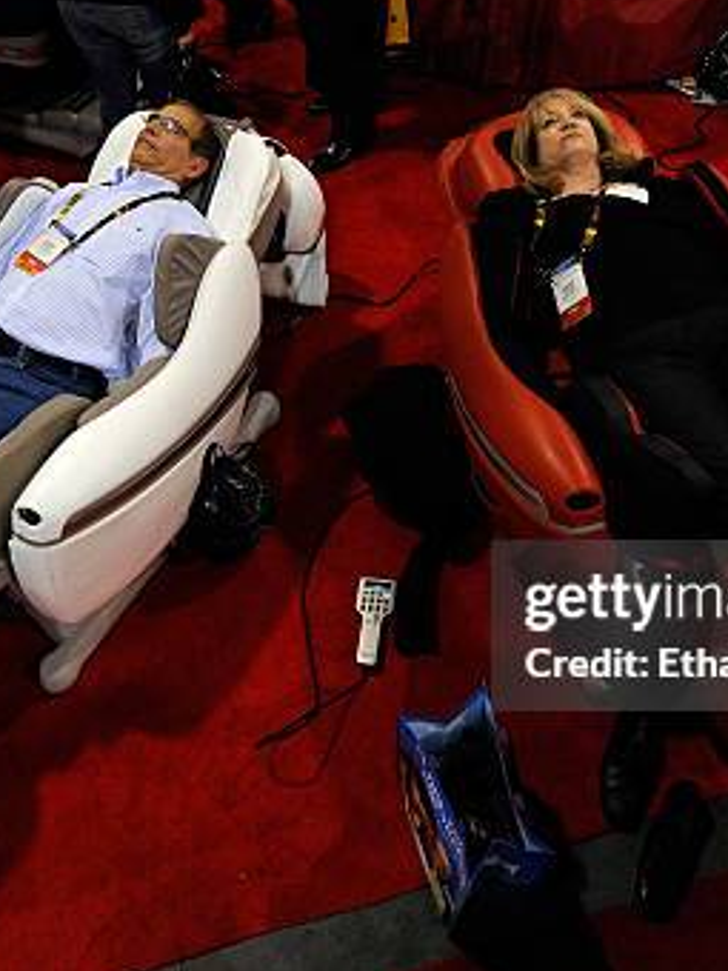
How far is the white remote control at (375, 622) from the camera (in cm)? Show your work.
Opposite edges: (377, 577), (366, 669)
Actual span parallel to the image plane ≈ 22.2 cm
Span in the image = sqrt((377 - 366)^2 + (669 - 577)^2) = 93 px
Focal length ≈ 880 px
Depth = focal length * actual span / span in the image = 880 * 22.2 / 93 = 210.1 cm
